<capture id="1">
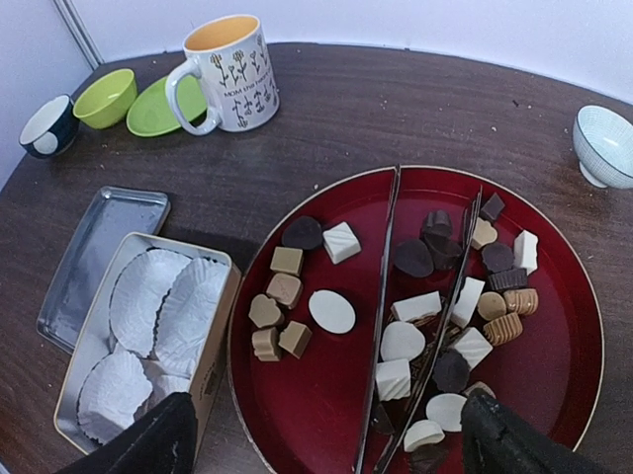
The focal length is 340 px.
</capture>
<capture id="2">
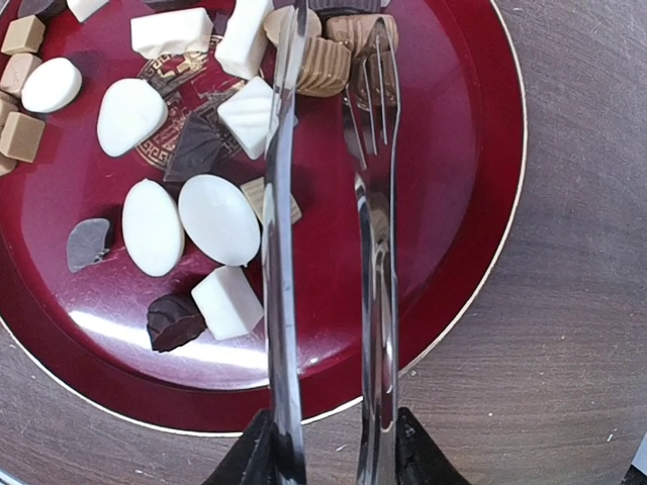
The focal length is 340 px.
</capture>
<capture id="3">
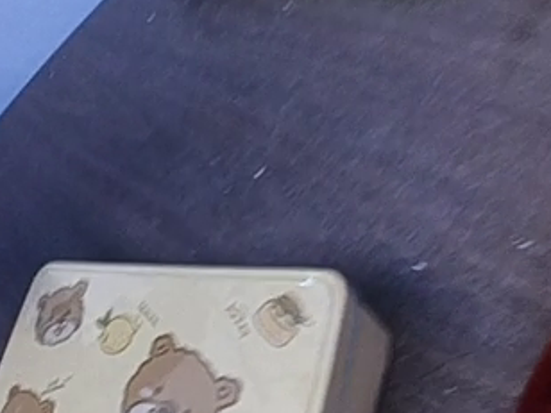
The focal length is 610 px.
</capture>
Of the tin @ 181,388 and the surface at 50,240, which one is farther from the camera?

The surface at 50,240 sits farther back.

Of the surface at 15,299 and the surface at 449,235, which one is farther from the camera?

The surface at 15,299 is further.

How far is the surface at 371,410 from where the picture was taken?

236 millimeters or so.

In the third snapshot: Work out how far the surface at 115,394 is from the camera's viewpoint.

Depth: 250 millimeters.

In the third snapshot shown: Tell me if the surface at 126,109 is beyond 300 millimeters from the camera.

Yes.

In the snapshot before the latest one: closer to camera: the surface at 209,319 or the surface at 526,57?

Should be the surface at 209,319.

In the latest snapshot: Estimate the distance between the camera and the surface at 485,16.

Its depth is about 332 millimeters.

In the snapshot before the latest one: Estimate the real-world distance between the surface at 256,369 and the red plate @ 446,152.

Estimated: 136 millimeters.

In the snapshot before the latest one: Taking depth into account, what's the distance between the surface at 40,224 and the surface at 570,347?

Somewhere around 314 millimeters.

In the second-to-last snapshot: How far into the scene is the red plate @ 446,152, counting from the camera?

152 millimeters or so.

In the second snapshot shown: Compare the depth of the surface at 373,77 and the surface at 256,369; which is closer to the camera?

Should be the surface at 373,77.

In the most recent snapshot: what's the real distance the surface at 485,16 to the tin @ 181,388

I'd say 264 millimeters.

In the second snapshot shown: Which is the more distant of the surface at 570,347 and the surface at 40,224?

The farther one is the surface at 570,347.

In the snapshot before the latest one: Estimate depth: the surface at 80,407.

It's 150 millimeters away.

